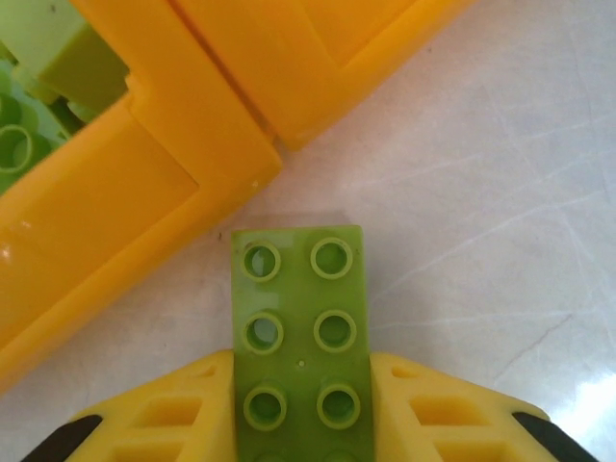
Seen from the camera, the spot at (256,262) lies at a depth of 87 millimeters.
Looking through the camera, the spot at (467,19) is about 100 millimeters away.
The z-distance from the camera to the spot at (342,320) is 84 millimeters.
Checking the spot at (94,163) against the spot at (278,296), the farther from the camera turns out to be the spot at (278,296).
The spot at (278,296) and the spot at (256,262) are 9 millimeters apart.
Judging by eye, the spot at (539,402) is 89 millimeters from the camera.
